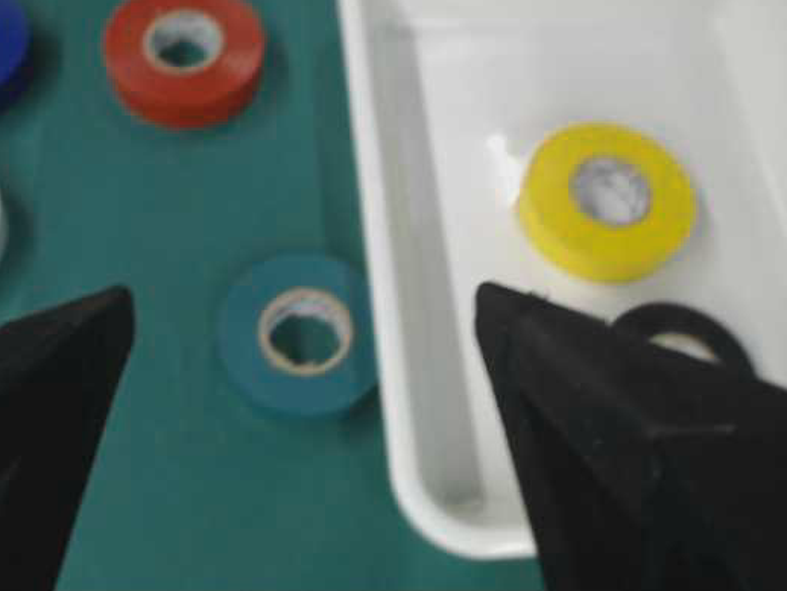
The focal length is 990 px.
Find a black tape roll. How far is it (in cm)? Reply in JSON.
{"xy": [647, 321], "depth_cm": 39.6}
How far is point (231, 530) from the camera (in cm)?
36.6
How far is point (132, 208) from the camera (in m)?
0.430
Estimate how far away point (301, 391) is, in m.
0.378
